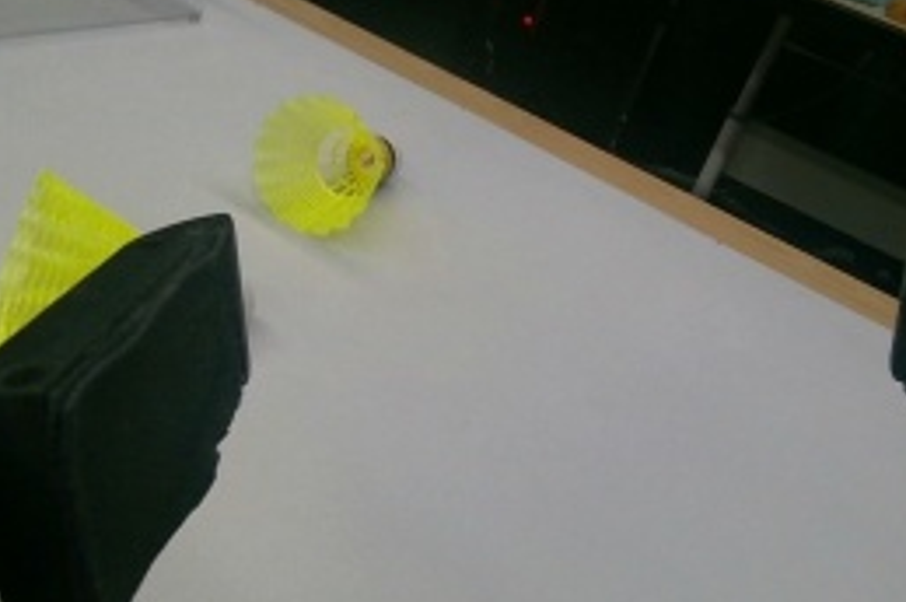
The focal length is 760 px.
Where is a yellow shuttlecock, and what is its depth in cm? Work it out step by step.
Location: (323, 162)
Edges: (266, 121), (363, 207)
Size in the image = √((363 - 266)² + (207 - 121)²) = 130 px
Physical size ≈ 6.1 cm
Depth = focal length · physical size / size in the image = 760 · 6.1 / 130 = 35.7 cm
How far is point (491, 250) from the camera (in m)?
0.395
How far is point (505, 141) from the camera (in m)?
0.517
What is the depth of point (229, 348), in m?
0.086
